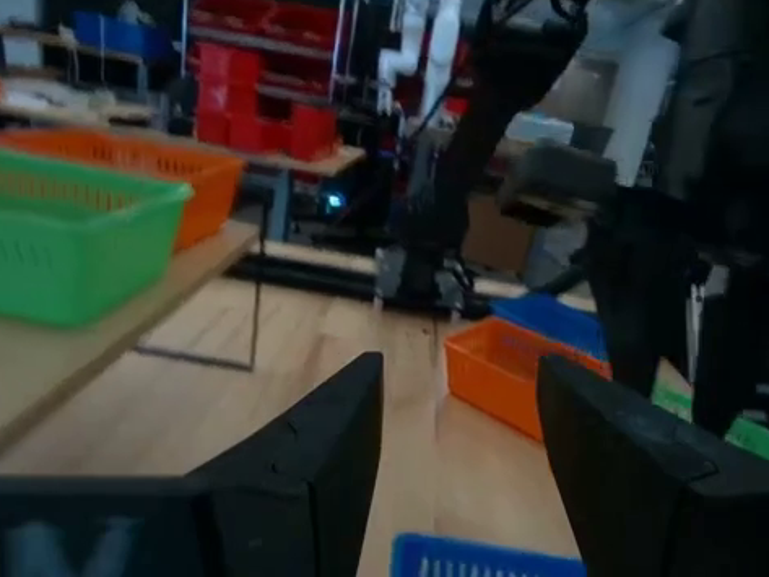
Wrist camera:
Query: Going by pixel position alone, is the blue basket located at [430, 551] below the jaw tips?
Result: Yes.
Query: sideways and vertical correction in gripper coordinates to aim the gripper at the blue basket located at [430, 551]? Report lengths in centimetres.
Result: Left 0.6 cm / down 18.1 cm.
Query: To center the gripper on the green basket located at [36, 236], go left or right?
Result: Left.
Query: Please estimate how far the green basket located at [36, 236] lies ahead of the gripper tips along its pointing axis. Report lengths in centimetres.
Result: 13.2 cm.
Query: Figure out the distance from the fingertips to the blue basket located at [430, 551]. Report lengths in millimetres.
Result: 222 mm.
